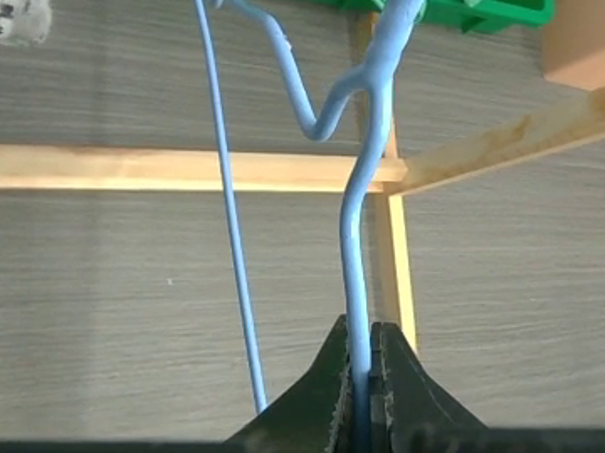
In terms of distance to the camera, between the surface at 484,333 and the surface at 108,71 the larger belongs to the surface at 484,333.
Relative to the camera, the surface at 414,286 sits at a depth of 0.523 m.
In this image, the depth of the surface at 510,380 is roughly 0.552 m.
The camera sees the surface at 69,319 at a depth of 0.417 m.
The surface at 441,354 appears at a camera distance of 0.525 m.
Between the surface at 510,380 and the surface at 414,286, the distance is 0.128 m.
